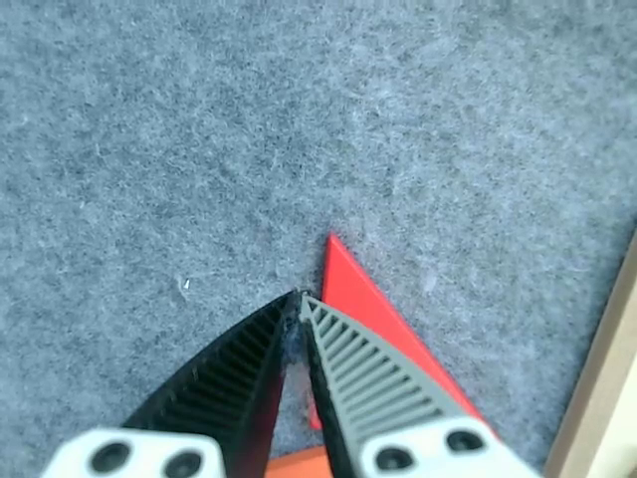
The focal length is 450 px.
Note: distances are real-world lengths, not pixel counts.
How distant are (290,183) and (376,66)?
4.8 cm

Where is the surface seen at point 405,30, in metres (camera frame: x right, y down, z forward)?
(0.029, -0.070, 0.150)

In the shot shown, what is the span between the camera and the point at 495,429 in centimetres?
16.1

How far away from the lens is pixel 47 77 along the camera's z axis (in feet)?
0.49

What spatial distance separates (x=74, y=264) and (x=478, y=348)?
14.3 cm

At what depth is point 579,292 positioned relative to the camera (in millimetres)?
157

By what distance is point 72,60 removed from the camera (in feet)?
0.49

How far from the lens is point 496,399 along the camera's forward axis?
6.30 inches

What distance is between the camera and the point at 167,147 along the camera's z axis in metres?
0.15

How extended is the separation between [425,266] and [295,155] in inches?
2.31

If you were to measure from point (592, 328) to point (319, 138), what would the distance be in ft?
0.38

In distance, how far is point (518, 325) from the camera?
0.518ft

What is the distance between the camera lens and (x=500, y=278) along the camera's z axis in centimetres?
15.6

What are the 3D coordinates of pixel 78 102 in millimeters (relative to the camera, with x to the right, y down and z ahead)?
(-79, -46, 150)

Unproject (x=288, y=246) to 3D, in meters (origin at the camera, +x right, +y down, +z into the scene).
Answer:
(-0.010, 0.002, 0.155)

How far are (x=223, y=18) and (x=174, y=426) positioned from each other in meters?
0.12

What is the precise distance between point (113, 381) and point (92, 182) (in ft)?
0.23

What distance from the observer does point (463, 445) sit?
0.08 metres
